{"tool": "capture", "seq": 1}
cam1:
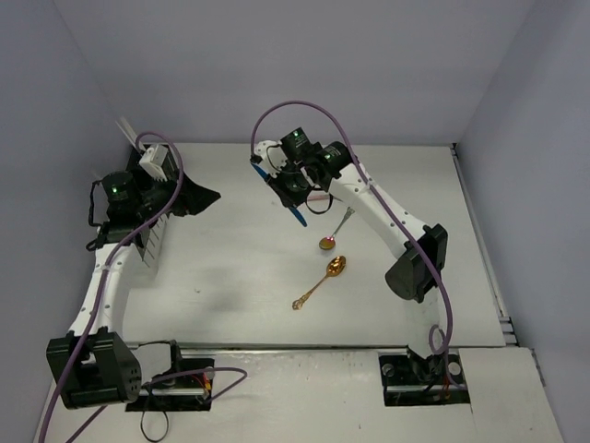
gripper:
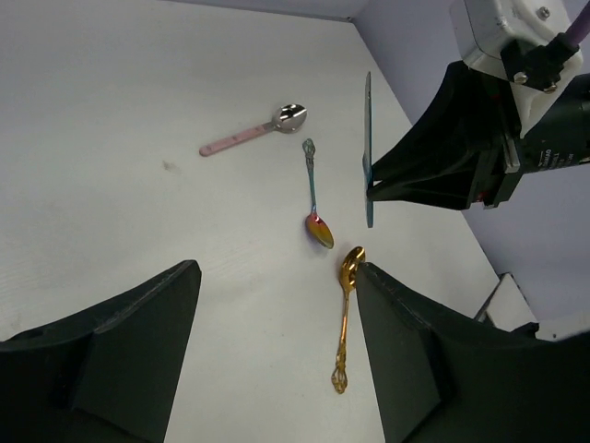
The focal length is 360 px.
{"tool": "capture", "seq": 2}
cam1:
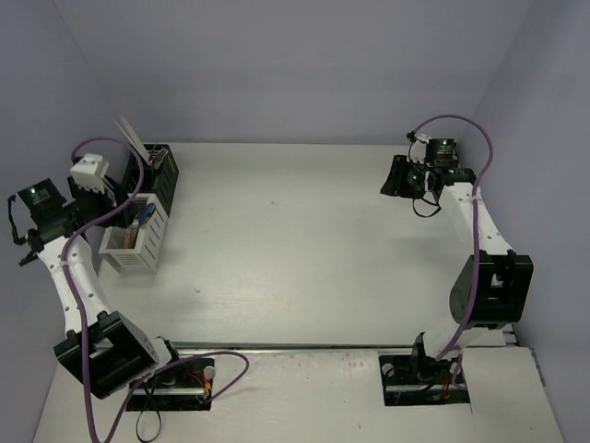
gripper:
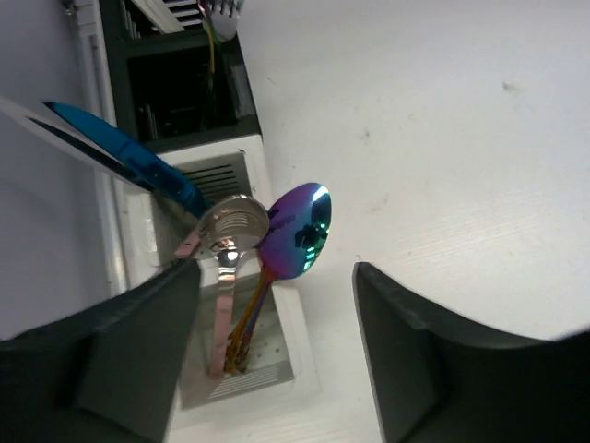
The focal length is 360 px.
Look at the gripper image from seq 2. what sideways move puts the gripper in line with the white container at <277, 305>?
4 mm to the left.
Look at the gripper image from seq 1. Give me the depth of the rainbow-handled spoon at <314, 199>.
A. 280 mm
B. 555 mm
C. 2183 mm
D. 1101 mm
B.
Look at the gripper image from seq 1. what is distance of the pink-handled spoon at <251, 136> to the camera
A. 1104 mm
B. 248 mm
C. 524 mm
C.
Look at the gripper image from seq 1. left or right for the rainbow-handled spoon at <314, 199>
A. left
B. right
B.
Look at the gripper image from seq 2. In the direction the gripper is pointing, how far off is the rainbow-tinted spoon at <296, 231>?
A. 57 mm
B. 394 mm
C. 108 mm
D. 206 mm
A.
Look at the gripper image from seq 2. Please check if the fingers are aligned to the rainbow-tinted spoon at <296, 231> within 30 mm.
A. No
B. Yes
A.
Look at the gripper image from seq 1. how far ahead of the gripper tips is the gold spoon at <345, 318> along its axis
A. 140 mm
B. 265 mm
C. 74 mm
A.
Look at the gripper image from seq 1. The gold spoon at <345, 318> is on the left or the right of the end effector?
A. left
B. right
B.
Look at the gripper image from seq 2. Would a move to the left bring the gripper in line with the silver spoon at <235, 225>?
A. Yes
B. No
A.
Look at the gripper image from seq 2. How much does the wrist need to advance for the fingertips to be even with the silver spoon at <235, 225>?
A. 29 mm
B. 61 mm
B.
